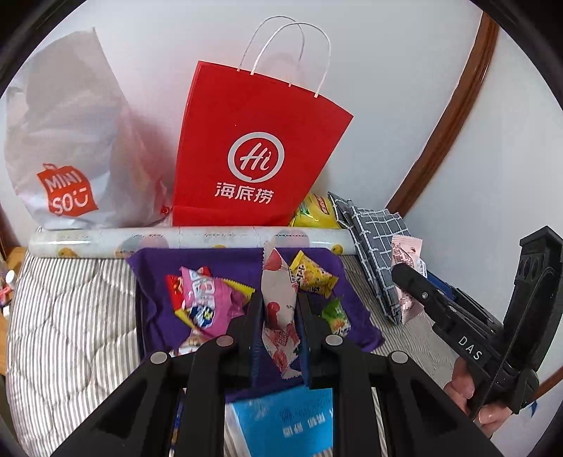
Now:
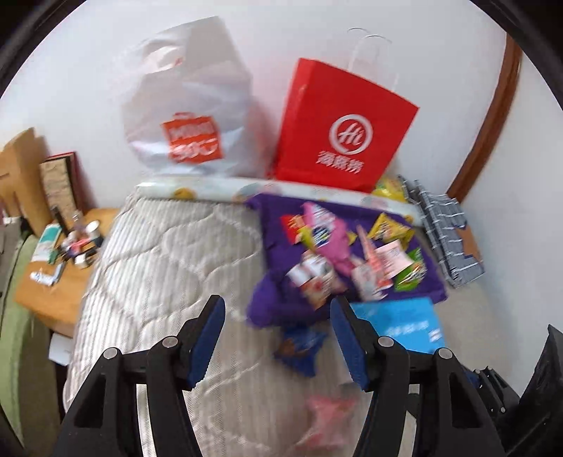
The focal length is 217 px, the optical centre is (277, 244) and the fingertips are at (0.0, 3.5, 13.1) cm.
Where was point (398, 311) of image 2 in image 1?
[297, 404]
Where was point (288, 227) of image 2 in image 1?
[173, 291]
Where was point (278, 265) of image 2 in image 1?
[158, 345]
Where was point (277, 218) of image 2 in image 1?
[160, 279]
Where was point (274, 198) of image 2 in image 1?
[157, 253]
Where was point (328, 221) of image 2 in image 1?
[209, 293]
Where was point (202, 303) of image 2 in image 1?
[92, 388]
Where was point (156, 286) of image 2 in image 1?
[53, 366]
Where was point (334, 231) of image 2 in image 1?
[218, 307]
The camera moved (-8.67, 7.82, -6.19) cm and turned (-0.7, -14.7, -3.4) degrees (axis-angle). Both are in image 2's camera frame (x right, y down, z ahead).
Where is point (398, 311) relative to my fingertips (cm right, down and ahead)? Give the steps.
Match in image 1: (297, 404)
Lens distortion: too large to triangulate
Depth by eye ≈ 22.6 cm
Right of the camera ≈ 14.8 cm
Down from the camera ≈ 8.3 cm
From the fingertips = (right, down, depth) − fingertips = (14.8, 8.3, 22.6) − (0.0, 3.5, 13.1) = (14.8, 4.8, 9.5) cm
Would closing now pinch that exact spot? no
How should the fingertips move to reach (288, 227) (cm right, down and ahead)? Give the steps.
Match in image 1: (173, 291)
Lens distortion: too large to triangulate
Depth by eye ≈ 34.0 cm
Right of the camera ≈ 1.6 cm
Down from the camera ≈ -2.5 cm
From the fingertips = (right, down, depth) − fingertips = (1.6, -2.5, 34.0) − (0.0, 3.5, 13.1) = (1.6, -6.0, 20.9) cm
Would closing now pinch that exact spot? no
